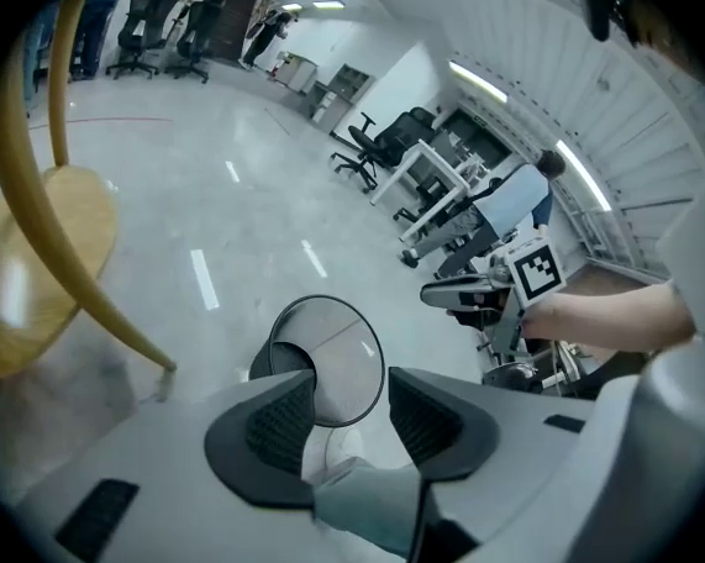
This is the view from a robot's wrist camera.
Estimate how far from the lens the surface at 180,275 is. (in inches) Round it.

16 in

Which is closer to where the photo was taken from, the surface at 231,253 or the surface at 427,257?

The surface at 231,253

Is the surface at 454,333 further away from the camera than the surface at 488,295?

Yes

